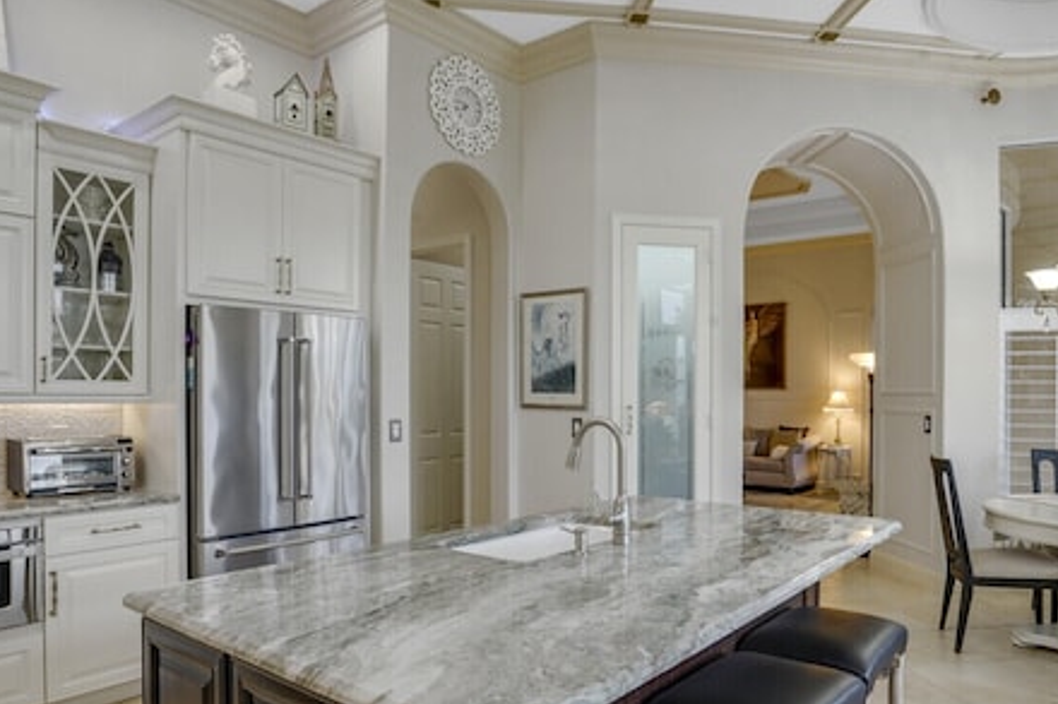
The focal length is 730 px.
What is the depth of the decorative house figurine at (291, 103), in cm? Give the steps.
Opposite edges: (295, 72), (295, 130)
Physical size: about 29.3 cm
Size in pixels = 130 - 72 = 58 px
Depth = focal length * physical size / size in pixels = 730 * 29.3 / 58 = 368.8 cm
